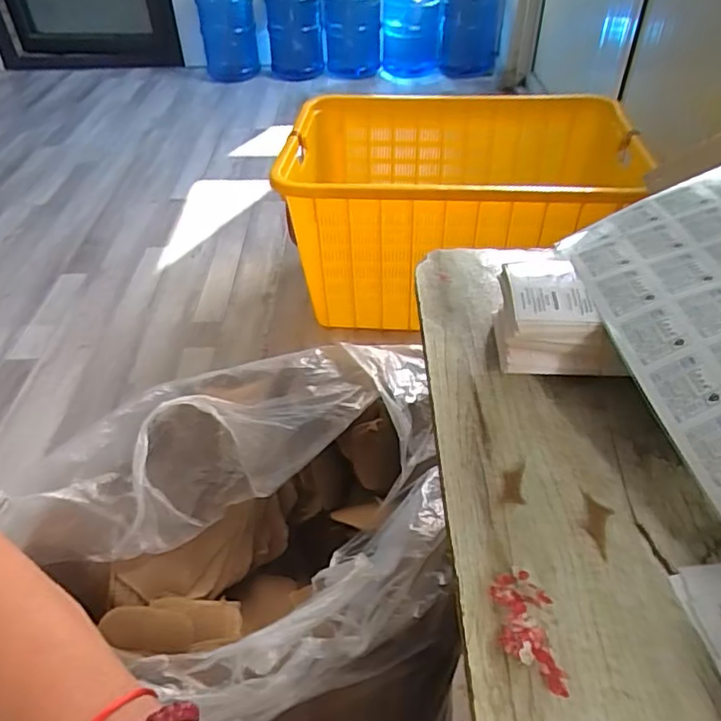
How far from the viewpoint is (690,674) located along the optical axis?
331mm

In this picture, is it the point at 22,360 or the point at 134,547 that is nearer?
the point at 134,547

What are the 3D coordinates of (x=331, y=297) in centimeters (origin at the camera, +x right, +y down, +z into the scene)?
(-6.9, -14.9, 138.3)

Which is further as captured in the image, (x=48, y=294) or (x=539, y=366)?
(x=48, y=294)

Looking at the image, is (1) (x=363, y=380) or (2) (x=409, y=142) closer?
(1) (x=363, y=380)

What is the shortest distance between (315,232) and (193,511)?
2.299 ft

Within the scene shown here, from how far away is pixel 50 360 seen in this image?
4.530 feet

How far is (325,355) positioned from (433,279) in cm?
26.1

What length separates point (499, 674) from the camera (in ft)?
1.089

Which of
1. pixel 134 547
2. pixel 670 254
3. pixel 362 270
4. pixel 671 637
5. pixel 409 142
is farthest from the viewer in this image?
pixel 409 142

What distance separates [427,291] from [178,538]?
0.408 metres

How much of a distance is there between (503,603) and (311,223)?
0.986 meters

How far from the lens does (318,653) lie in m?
0.467

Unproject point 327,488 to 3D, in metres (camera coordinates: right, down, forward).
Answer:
(-0.045, 0.173, 0.791)

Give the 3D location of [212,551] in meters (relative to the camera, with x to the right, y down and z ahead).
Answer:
(-0.174, 0.225, 0.687)

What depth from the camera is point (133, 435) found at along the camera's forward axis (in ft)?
2.346

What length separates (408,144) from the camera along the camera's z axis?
62.05 inches

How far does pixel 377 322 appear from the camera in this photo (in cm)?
140.5

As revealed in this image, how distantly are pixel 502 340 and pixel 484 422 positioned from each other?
0.068 m

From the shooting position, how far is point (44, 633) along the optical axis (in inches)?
9.90

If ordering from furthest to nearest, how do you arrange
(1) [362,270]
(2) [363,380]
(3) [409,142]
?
(3) [409,142]
(1) [362,270]
(2) [363,380]

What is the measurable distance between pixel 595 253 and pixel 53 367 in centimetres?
127.4

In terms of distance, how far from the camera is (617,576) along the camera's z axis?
14.74 inches
